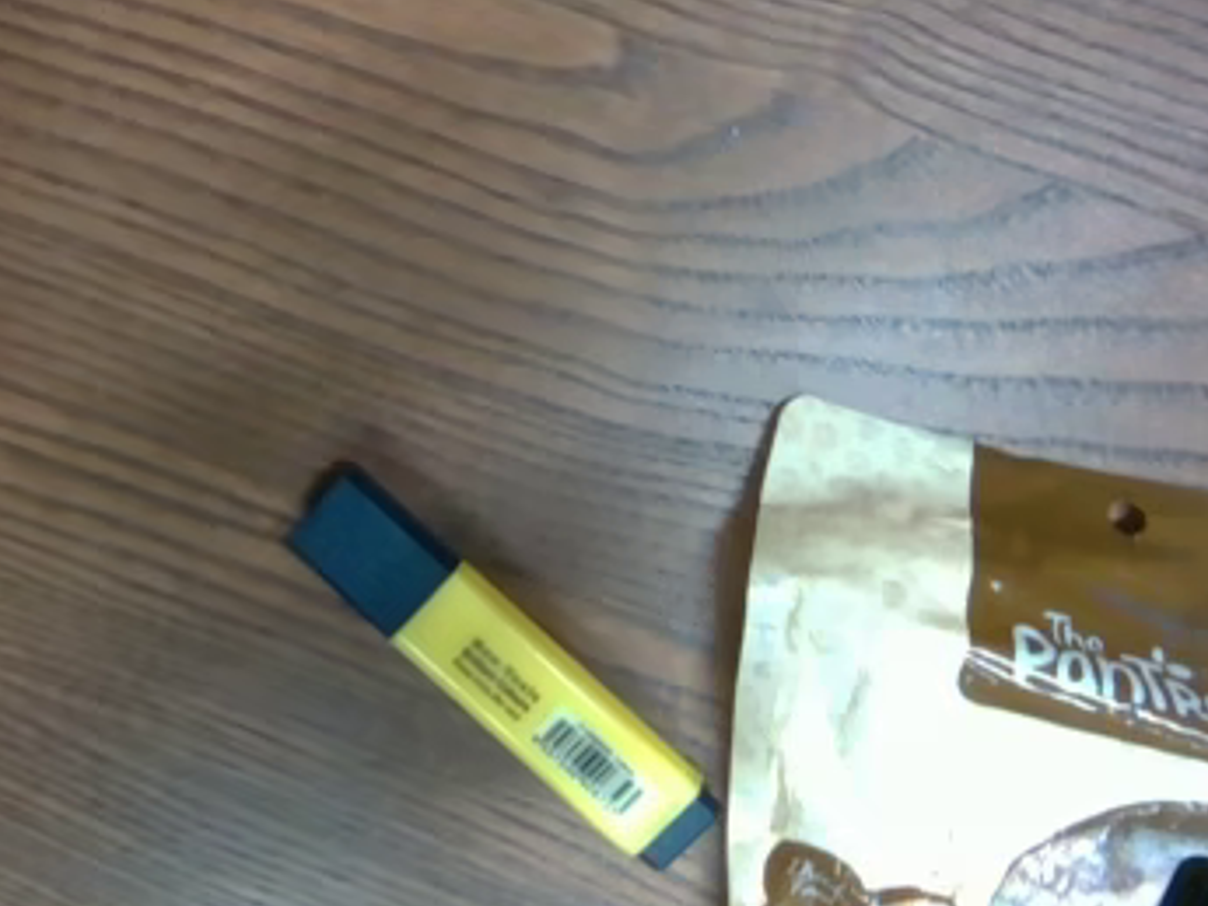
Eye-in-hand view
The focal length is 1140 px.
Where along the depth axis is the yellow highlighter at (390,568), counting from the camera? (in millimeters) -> Somewhere near 252 mm.
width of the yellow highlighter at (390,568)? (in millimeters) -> 24 mm wide.
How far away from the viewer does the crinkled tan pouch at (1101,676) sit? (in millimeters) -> Its depth is about 225 mm.
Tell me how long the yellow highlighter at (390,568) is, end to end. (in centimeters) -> 11.4 cm, roughly.
